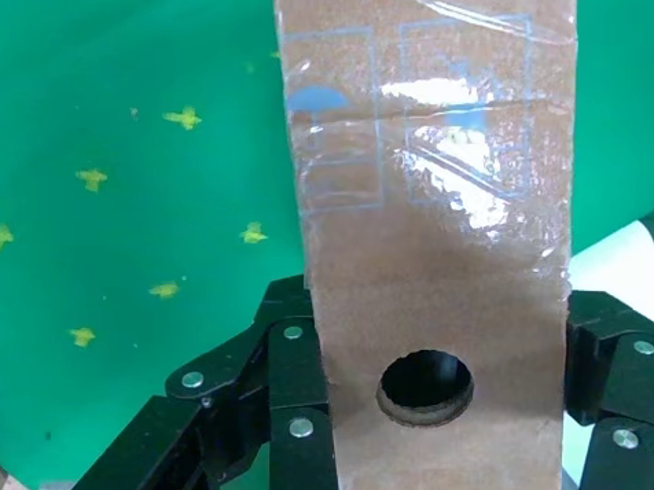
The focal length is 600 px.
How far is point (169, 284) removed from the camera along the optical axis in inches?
13.37

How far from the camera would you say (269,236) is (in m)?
0.34

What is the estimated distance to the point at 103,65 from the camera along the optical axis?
28.6 centimetres

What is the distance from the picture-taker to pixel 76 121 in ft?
0.96

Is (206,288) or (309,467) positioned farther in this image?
(206,288)

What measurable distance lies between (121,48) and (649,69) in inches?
11.71

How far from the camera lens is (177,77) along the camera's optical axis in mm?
295

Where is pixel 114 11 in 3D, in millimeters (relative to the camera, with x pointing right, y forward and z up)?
(-95, 278, 106)

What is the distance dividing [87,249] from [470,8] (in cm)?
26.9

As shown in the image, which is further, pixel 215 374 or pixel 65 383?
pixel 65 383

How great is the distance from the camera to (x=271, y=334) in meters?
0.13

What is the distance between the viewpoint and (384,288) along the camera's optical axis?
0.393 ft

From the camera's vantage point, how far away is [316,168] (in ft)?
0.37

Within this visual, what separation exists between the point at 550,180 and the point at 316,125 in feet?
0.15

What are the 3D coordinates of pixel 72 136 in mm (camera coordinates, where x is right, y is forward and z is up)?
(-122, 296, 52)

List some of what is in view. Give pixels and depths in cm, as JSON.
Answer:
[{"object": "box", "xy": [432, 187], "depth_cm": 11.3}]

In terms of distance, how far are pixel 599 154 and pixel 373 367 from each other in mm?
302
